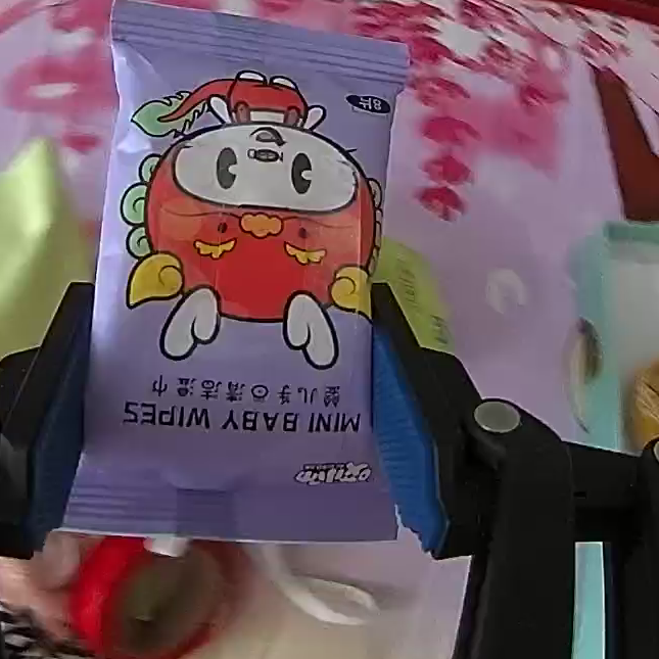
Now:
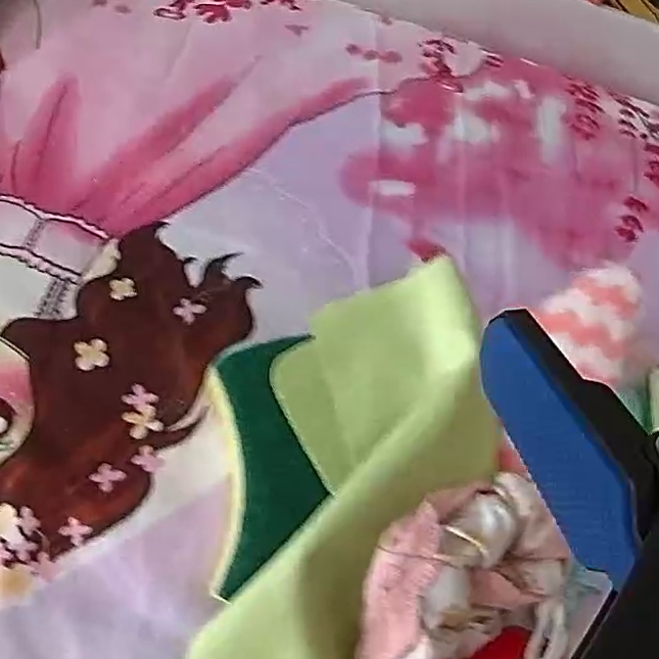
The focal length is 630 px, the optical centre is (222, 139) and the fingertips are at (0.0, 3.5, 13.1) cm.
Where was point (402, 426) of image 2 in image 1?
out of view
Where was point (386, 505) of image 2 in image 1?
out of view
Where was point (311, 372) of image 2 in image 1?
out of view
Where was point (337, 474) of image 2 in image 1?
out of view
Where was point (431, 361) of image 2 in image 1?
[23, 234]
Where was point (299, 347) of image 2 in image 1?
out of view
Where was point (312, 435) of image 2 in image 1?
out of view
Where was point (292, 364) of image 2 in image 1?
out of view
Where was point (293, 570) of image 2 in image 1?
out of view
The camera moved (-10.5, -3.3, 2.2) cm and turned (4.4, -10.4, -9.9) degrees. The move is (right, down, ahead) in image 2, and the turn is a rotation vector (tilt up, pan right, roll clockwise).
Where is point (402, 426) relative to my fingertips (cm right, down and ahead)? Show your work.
Match in image 1: out of view, so can't triangulate
Depth by eye ≈ 17.1 cm
Right of the camera ≈ 5.4 cm
Down from the camera ≈ 8.7 cm
From the fingertips = (right, down, depth) - fingertips = (5.4, 8.7, 17.1) - (0.0, 3.5, 13.1) = (5.4, 5.2, 4.0) cm
Between the fingers? no
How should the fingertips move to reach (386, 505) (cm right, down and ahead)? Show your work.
Match in image 1: out of view, so can't triangulate
Depth by eye ≈ 15.6 cm
Right of the camera ≈ 4.8 cm
Down from the camera ≈ 10.6 cm
From the fingertips = (right, down, depth) - fingertips = (4.8, 10.6, 15.6) - (0.0, 3.5, 13.1) = (4.8, 7.1, 2.5) cm
Between the fingers? no
